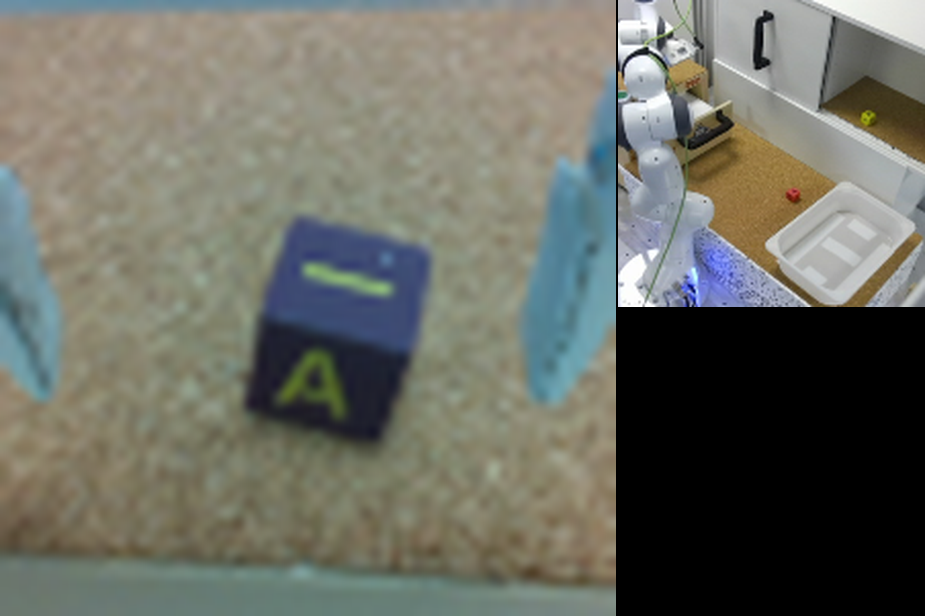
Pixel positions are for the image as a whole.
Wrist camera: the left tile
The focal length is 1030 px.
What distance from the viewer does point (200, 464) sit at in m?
0.24

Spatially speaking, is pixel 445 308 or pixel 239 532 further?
pixel 445 308

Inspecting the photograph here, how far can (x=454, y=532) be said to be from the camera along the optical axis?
9.23 inches

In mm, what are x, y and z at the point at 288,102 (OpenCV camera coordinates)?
(-6, -66, 330)

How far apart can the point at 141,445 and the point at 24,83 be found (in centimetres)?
13.5

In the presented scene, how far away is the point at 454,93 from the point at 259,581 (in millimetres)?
191

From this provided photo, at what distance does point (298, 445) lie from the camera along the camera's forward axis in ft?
0.80

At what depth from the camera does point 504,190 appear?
1.041 ft

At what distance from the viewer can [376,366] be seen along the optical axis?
229 mm

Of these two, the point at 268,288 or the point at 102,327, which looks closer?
the point at 268,288

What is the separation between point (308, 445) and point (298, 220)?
0.05 metres

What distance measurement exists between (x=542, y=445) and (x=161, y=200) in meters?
0.12

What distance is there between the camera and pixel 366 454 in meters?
0.24

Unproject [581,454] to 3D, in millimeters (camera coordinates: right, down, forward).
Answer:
(68, 37, 255)

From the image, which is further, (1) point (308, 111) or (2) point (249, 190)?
(1) point (308, 111)

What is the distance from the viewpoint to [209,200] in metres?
0.29

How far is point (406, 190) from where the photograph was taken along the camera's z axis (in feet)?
1.02
